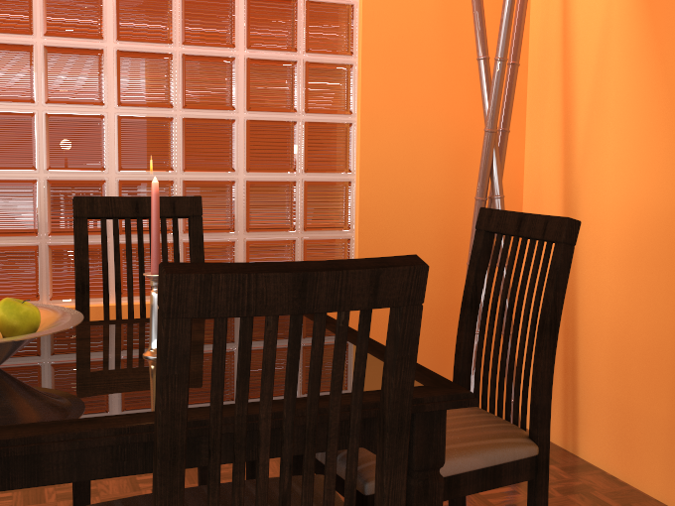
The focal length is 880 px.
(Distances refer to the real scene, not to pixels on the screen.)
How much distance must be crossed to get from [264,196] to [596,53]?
1.05 metres

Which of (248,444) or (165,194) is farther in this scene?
(165,194)

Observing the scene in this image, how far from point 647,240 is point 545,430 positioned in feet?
3.10

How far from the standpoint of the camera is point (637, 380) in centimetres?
237

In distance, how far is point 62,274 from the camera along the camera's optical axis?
2438 millimetres

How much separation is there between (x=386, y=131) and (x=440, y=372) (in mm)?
802

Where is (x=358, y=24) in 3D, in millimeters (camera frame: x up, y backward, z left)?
(689, -2649, -65)

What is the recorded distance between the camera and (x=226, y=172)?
255 centimetres

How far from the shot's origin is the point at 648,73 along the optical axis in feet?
7.54

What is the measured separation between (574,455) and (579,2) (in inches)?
53.6

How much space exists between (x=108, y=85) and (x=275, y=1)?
534 millimetres

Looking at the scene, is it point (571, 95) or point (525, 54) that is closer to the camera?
point (571, 95)

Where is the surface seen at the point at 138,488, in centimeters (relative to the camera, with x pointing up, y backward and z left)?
(-63, -238, 53)

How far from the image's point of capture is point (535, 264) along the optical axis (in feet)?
5.36

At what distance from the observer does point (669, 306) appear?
7.38ft

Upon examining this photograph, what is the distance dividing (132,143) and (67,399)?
1.38 m

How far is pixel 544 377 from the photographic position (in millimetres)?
1561

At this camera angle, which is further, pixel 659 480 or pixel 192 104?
pixel 192 104

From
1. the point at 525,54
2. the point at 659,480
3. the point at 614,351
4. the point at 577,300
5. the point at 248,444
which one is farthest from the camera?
the point at 525,54

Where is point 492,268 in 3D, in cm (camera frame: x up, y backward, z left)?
(-3, -175, -31)

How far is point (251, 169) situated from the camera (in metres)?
2.58

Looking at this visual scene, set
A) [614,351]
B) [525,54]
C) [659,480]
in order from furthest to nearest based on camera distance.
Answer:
[525,54] > [614,351] > [659,480]

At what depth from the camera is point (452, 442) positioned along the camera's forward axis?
59.5 inches
